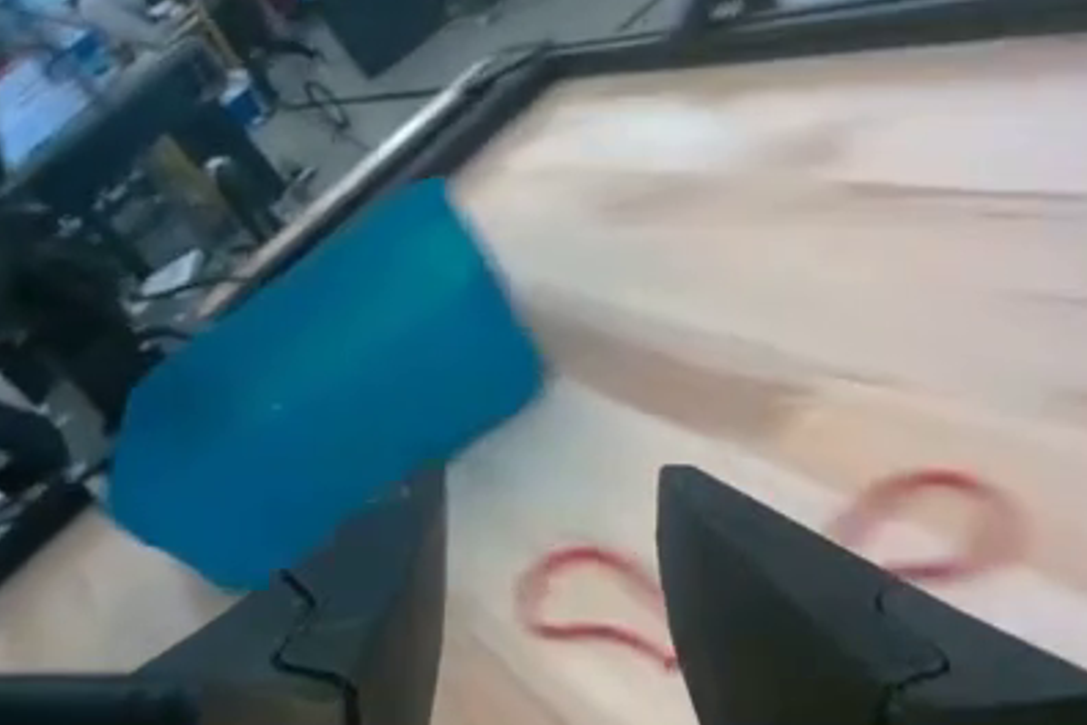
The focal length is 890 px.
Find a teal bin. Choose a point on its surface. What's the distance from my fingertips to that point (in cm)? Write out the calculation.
Where the fingertips would meet: at (558, 495), depth ≈ 10.9 cm
Teal bin: at (366, 366), depth ≈ 33.7 cm
Ahead = object depth - fingertip depth = 33.7 - 10.9 = 22.8 cm
Right of the fingertips ≈ -5.0 cm
Down from the fingertips ≈ -1.0 cm
Straight-line distance = sqrt(ahead^2 + right^2 + down^2) = sqrt(22.8^2 + (-5.0)^2 + (-1.0)^2) = 23.4 cm
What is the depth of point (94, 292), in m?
0.528
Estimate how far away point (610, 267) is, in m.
0.415
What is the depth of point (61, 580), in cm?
49.4
